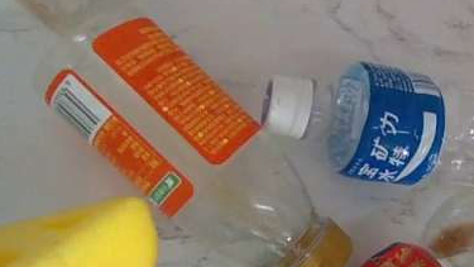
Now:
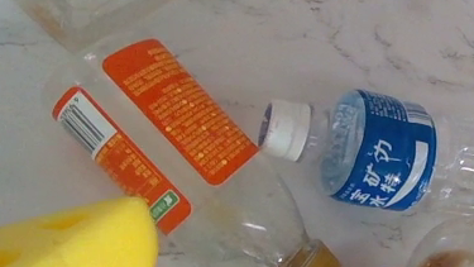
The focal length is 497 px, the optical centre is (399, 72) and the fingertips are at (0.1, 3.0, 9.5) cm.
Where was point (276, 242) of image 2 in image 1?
[284, 221]
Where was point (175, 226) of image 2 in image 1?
[179, 209]
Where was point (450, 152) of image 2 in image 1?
[459, 122]
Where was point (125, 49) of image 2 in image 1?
[116, 29]
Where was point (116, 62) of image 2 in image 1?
[107, 42]
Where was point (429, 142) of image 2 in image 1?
[437, 112]
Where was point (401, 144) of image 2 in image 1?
[408, 116]
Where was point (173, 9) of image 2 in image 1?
out of view
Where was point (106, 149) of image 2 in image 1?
[103, 133]
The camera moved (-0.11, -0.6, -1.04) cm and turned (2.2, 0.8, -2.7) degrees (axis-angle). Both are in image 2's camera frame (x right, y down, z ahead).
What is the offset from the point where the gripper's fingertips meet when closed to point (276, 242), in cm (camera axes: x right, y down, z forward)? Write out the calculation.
In image 1: (284, 221)
Lens distortion: small
Without the rotation = (284, 221) rotated by (-2.2, -0.8, 2.7) degrees = (268, 237)
Disparity in x = 268 - 276 = -8 px, too small to triangulate
Depth ≈ 23.8 cm
Right of the camera = (x - centre x) · depth / focal length = (276 - 399) · 23.8 / 497 = -5.9 cm
Down from the camera = (y - centre y) · depth / focal length = (242 - 72) · 23.8 / 497 = 8.1 cm
Offset = (right, down, depth) - fingertips = (-5.9, 8.1, 23.8) - (0.1, 3.0, 9.5) = (-6.0, 5.1, 14.3) cm
If I closed now, would that point be between the fingertips? no
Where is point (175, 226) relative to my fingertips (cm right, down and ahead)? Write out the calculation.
In image 1: (179, 209)
Lens distortion: small
Without the rotation = (179, 209) rotated by (-2.2, -0.8, 2.7) degrees = (161, 220)
Disparity in x = 161 - 175 = -14 px
Pixels from centre = 161 - 399 = -238 px
Depth = (focal length · move right - pixels from centre · move ahead) / disparity = (497 · (-0.11) - (-238) · (-1.04)) / (-14) = (-54.67 - 247.52) / (-14) = -302.19 / (-14) = 21.6 cm
Right of the camera = (x - centre x) · depth / focal length = (175 - 399) · 21.6 / 497 = -9.7 cm
Down from the camera = (y - centre y) · depth / focal length = (226 - 72) · 21.6 / 497 = 6.7 cm
Offset = (right, down, depth) - fingertips = (-9.7, 6.7, 21.6) - (0.1, 3.0, 9.5) = (-9.8, 3.7, 12.1) cm
If I closed now, would that point be between the fingertips? no
